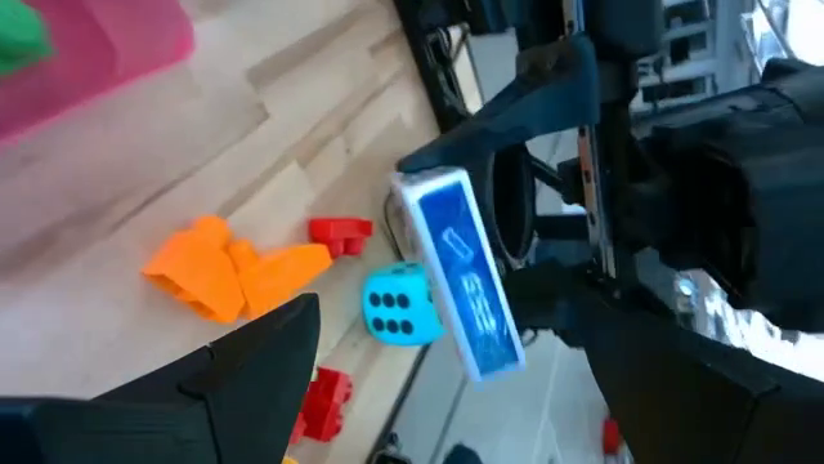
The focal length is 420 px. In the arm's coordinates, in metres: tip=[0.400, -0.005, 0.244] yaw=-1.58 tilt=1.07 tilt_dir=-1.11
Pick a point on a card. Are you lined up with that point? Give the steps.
Card: pixel (460, 294)
Where the gripper would land if it went straight down: (66, 282)
Gap right in the picture ≈ 0.014 m
Gap up in the picture ≈ 0.002 m
Picture right, in the arm's axes = (cos(yaw), sin(yaw)) = (cos(-1.58), sin(-1.58)) = (-0.009, -1.000)
Picture up, in the arm's axes = (-sin(yaw), cos(yaw)) = (1.000, -0.009)
Move = gap right × picture right + gap up × picture up = 0.014 × (-0.009, -1.000) + 0.002 × (1.000, -0.009) = (0.002, -0.014) m
Goal = tip + move = (0.400, -0.005) + (0.002, -0.014) = (0.402, -0.019) m
Length of the move = √(0.002² + (-0.014)²) = 0.014 m
Lined up (within 0.02 m)? 0.014 < 0.02, so yes
